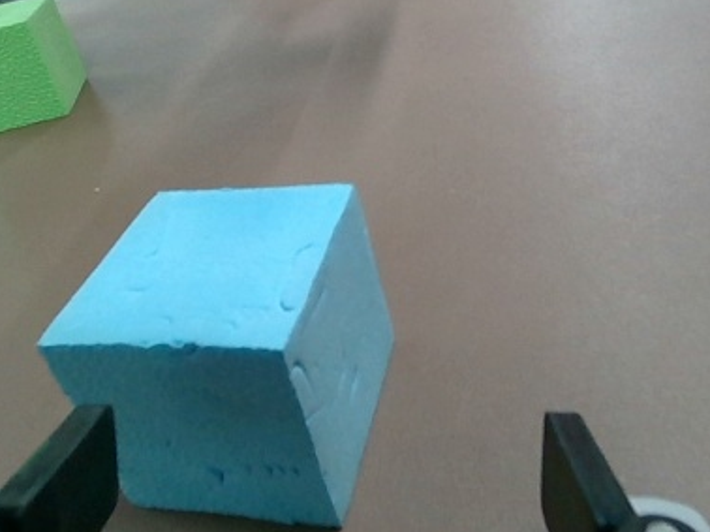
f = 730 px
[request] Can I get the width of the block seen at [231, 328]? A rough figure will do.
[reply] Approximately 9 cm.
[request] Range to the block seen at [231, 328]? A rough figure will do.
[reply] Approximately 15 cm.
